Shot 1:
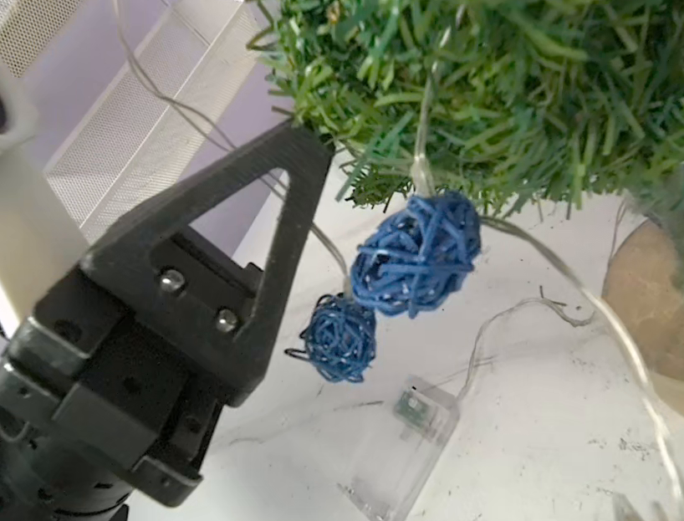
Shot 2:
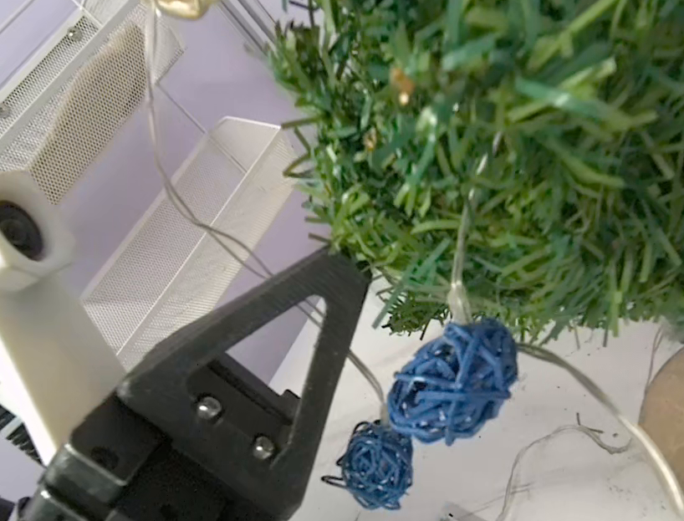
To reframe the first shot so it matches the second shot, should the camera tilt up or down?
Up
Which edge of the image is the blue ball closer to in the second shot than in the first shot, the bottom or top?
Bottom
